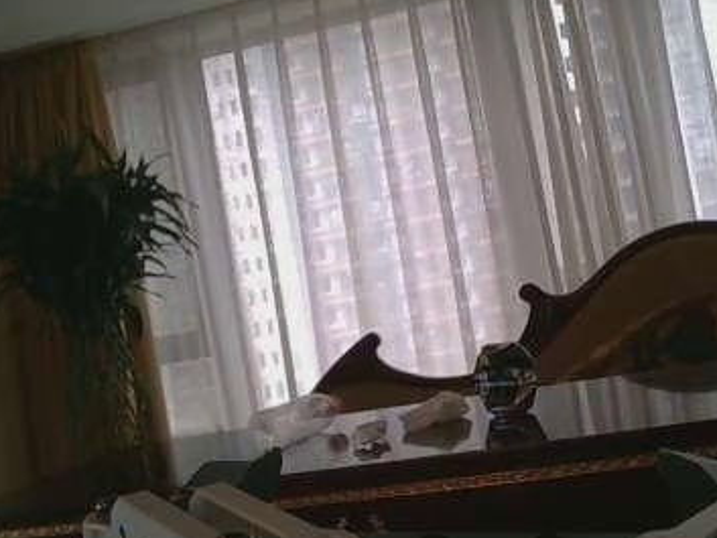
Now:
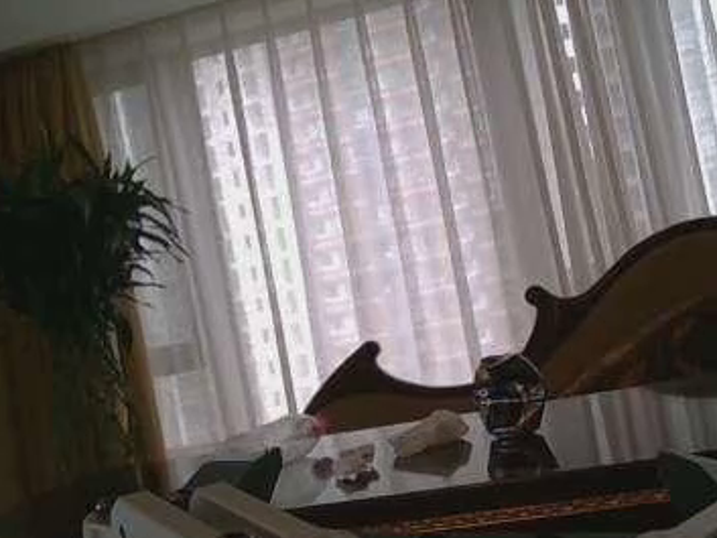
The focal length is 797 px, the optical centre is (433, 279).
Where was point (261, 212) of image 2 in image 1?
[265, 206]
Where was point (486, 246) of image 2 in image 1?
[482, 243]
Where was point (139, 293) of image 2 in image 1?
[150, 283]
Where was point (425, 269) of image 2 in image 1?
[422, 264]
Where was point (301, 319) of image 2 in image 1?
[303, 311]
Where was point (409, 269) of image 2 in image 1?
[406, 263]
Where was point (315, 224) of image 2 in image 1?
[313, 218]
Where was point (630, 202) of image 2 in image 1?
[622, 203]
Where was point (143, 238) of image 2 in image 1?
[154, 231]
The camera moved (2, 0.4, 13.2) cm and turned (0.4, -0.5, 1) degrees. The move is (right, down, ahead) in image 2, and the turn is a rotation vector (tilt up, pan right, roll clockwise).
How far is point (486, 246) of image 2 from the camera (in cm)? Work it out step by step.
In image 1: (482, 243)
Lens distortion: small
With the camera's turn undone = (482, 243) rotated by (-0.4, 0.5, -1) degrees = (488, 248)
Shift in x = 488 - 486 = 2 px, too small to triangulate
Estimated depth ≈ 303.8 cm
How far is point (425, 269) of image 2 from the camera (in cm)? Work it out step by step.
In image 1: (422, 264)
Lens distortion: small
With the camera's turn undone = (422, 264) rotated by (-0.4, 0.5, -1) degrees = (429, 270)
Shift in x = 429 - 425 = 4 px, too small to triangulate
Estimated depth ≈ 308.4 cm
